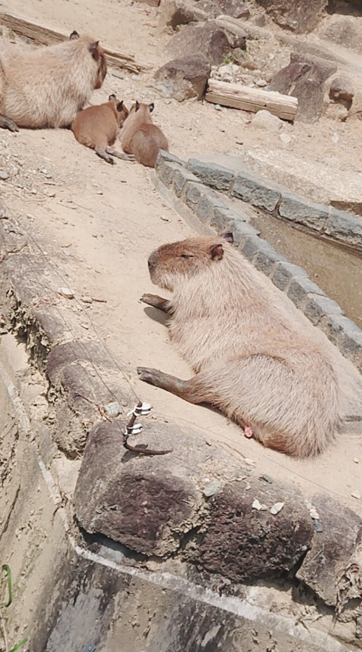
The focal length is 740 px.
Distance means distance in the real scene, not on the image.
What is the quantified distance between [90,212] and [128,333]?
77.6 inches

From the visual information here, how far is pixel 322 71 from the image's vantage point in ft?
34.7

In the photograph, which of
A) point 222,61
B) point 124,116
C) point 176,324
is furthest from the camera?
point 222,61

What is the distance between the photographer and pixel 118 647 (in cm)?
312

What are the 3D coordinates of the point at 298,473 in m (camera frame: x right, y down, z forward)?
(0.60, 0.75, 3.76)

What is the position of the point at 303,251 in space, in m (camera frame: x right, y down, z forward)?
(1.19, -0.72, 7.18)

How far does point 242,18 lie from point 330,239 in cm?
632

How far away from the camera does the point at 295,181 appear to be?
7609mm

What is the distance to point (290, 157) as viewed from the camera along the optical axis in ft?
26.9

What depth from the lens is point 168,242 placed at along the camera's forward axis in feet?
20.3

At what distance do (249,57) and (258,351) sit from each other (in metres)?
8.06

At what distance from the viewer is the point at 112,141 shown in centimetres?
798

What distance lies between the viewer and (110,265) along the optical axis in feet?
17.5

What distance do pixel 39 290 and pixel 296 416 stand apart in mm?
1645

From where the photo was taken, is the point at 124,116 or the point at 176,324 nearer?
the point at 176,324

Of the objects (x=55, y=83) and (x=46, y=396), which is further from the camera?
(x=55, y=83)

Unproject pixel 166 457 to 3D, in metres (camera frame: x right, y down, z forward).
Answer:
(-0.06, 0.57, 3.17)

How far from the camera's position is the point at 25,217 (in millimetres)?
5492

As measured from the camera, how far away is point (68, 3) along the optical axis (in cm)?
1095

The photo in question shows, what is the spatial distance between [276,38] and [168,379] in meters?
9.15

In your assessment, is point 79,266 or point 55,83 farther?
point 55,83

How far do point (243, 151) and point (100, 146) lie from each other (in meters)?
2.07

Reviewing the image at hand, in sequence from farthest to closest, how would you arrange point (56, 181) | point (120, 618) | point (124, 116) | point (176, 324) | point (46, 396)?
point (124, 116), point (56, 181), point (176, 324), point (46, 396), point (120, 618)
